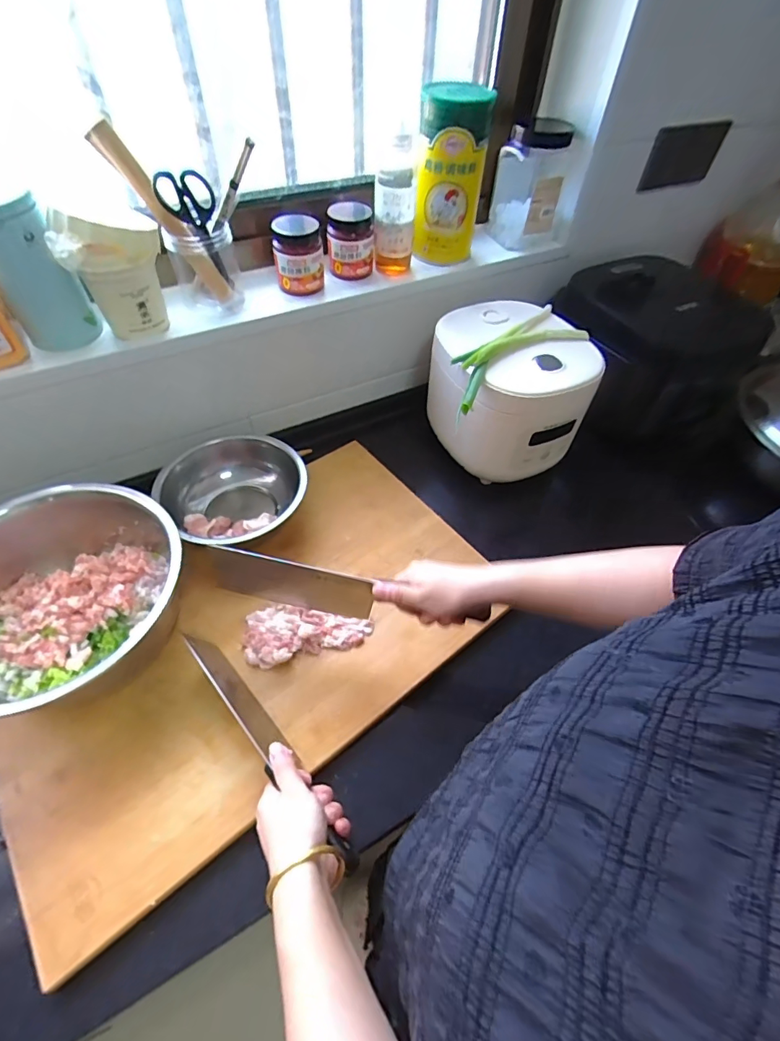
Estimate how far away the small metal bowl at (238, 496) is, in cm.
66.3
